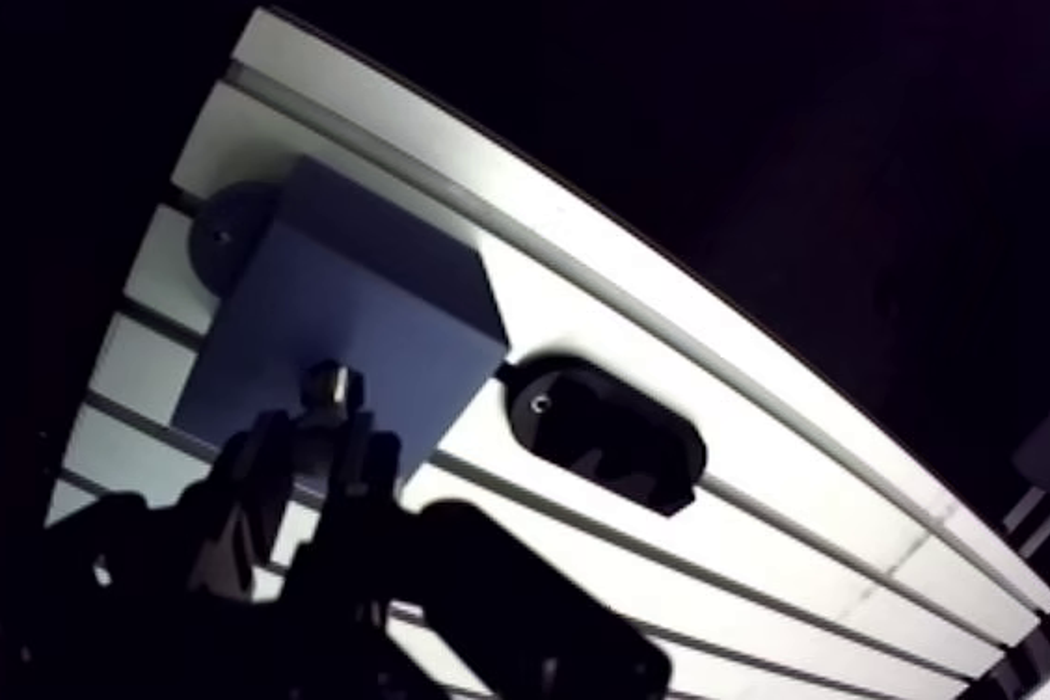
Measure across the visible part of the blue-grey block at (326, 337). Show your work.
Physical size ~ 7.3 cm
Edges: (235, 289), (462, 409)
Size in the image = sqrt((462 - 235)**2 + (409 - 289)**2) = 257 px
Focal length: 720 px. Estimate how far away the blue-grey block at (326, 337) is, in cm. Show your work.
Depth = focal length * physical size / size in the image = 720 * 7.3 / 257 = 20.5 cm
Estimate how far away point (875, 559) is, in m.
0.383
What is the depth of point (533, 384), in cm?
28.1
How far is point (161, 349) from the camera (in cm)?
27.0
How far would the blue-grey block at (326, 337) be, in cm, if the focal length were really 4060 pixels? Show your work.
Depth = focal length * physical size / size in the image = 4060 * 7.3 / 257 = 115.3 cm
